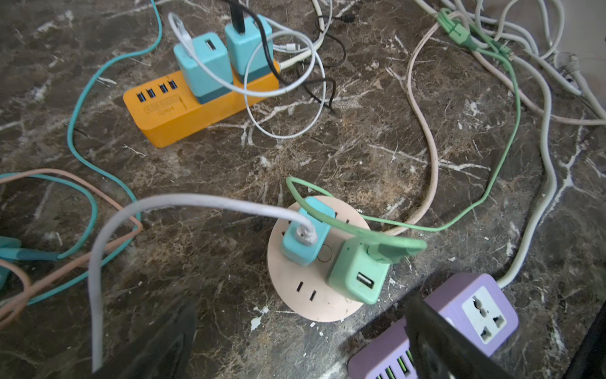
[INFO] the green charger plug @ (358, 272) distance from the blue charger plug @ (305, 254): 4 cm.
[INFO] estimated depth of the green charger plug @ (358, 272): 14 cm.
[INFO] depth order the blue charger plug @ (305, 254) vs the point at (212, 319) - farther: The point at (212, 319).
[INFO] camera depth of the point at (228, 91): 22 cm.
[INFO] measured depth of the point at (107, 204): 20 cm.
[INFO] camera-to-point at (454, 130) distance: 30 cm.
[INFO] distance from camera to the point at (159, 123): 20 cm.
[INFO] depth to the point at (305, 364): 18 cm.
